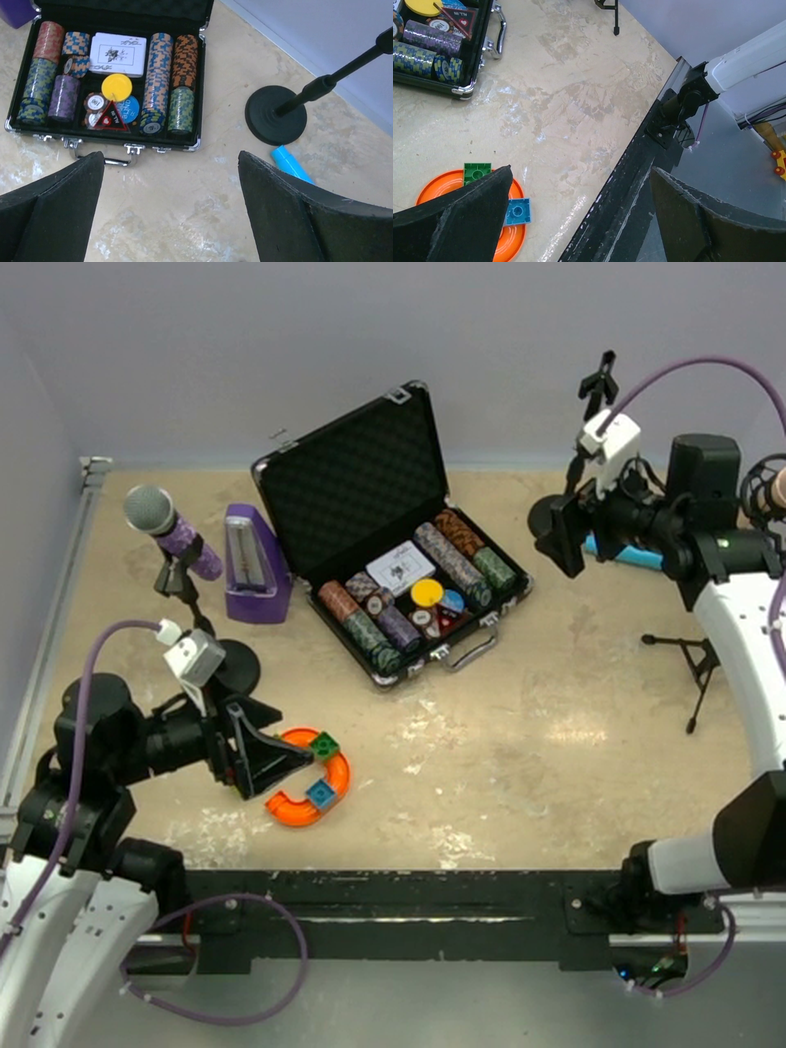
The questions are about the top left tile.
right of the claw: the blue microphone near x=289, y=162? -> Yes.
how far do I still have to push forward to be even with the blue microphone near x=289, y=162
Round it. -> Along where the gripper points, the separation between its tips and the blue microphone near x=289, y=162 is 15 cm.
